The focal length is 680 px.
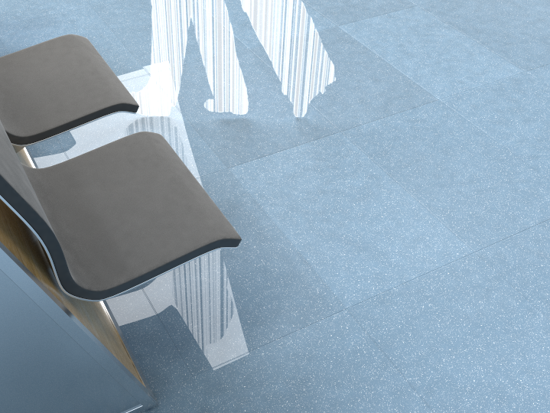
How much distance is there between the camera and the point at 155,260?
1.54 m

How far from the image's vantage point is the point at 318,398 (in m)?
1.75

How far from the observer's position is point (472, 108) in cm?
281

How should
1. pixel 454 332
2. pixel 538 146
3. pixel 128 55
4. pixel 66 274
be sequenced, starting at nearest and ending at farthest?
pixel 66 274 → pixel 454 332 → pixel 538 146 → pixel 128 55

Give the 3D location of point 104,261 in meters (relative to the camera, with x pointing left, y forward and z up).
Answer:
(0.39, 1.55, -0.13)

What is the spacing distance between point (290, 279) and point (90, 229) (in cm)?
67

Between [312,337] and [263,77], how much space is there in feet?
4.56

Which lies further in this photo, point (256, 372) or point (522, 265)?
point (522, 265)

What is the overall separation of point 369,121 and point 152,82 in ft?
2.83

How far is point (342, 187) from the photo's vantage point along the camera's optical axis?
7.83ft

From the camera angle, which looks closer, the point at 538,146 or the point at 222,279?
the point at 222,279

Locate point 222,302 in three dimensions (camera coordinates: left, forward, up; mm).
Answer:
(152, 1971, -279)

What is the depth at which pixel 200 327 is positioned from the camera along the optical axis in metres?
1.90

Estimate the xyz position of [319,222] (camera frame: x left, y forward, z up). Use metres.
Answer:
(-0.15, 2.25, -0.05)

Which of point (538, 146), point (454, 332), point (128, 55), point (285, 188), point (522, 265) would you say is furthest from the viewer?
point (128, 55)

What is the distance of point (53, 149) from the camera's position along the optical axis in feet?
8.14

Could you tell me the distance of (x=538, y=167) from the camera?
99.4 inches

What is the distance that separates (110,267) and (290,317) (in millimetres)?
611

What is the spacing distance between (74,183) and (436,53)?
6.52ft

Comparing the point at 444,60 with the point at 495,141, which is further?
the point at 444,60

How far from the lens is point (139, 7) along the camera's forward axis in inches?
133

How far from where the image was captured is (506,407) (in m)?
1.76

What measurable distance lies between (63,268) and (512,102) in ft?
6.93
